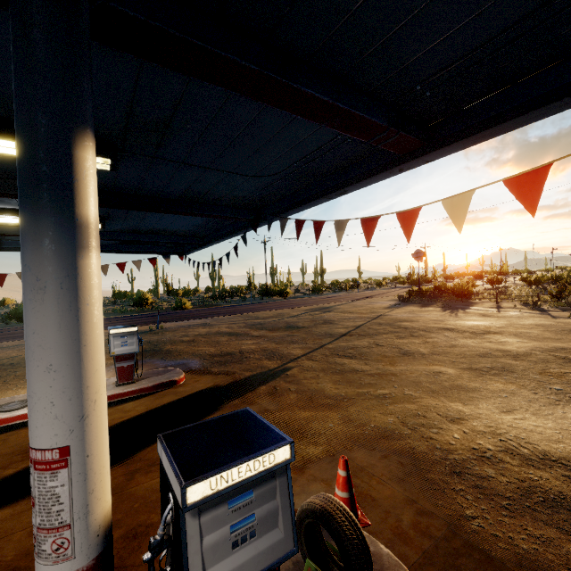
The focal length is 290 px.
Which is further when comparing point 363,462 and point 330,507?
point 363,462

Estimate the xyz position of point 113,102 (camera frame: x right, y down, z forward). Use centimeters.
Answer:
(-144, -154, 240)

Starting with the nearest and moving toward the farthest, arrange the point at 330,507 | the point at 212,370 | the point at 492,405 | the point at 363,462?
the point at 330,507, the point at 363,462, the point at 492,405, the point at 212,370

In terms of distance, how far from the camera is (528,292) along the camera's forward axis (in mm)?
28891

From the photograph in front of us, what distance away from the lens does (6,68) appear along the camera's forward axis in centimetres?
200

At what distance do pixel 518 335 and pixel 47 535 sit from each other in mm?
14698

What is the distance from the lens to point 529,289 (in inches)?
1251

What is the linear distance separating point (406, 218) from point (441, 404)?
4.85 meters

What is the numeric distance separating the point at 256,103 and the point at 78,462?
2.74 meters

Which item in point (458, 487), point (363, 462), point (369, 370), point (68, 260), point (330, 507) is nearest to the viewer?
point (68, 260)

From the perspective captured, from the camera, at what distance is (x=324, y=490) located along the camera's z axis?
12.3 feet

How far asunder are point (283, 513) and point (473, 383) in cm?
724

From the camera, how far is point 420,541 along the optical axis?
296 cm

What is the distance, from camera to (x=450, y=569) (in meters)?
2.66

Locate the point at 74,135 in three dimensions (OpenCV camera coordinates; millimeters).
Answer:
(-891, -635, 1206)

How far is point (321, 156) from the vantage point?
3555 millimetres

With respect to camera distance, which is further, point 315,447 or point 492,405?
point 492,405

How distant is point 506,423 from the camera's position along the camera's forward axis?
16.9ft

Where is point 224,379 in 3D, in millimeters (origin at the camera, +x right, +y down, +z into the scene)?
(-1786, 2751, 8344)

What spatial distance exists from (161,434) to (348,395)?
18.6 feet

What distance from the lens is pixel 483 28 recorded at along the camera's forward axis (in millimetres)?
1831

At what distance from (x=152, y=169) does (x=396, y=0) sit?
321 cm

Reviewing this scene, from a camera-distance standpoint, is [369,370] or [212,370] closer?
[369,370]
